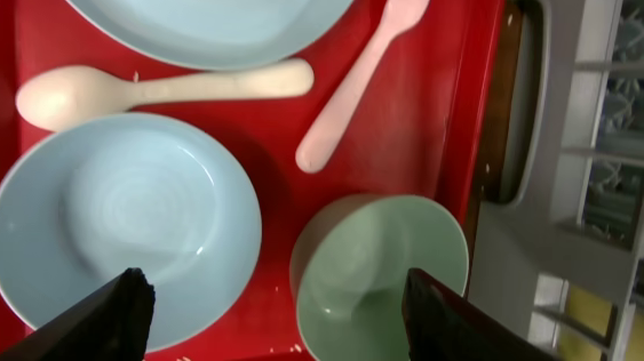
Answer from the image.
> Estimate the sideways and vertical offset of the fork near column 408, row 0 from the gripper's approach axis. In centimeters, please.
right: 8.1 cm, up: 5.8 cm
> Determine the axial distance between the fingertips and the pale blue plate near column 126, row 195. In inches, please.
around 4.2 in
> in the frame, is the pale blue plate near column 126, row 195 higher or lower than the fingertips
higher
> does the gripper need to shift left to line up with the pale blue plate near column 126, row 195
yes
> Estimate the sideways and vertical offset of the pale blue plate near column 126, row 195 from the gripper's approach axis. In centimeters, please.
left: 8.5 cm, down: 4.0 cm
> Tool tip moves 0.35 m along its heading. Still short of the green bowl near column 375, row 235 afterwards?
no
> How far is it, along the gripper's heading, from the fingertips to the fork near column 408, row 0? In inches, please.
around 7.0 in
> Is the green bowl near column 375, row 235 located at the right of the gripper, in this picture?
yes
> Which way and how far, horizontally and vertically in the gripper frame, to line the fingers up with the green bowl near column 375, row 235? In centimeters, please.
right: 6.9 cm, down: 9.3 cm
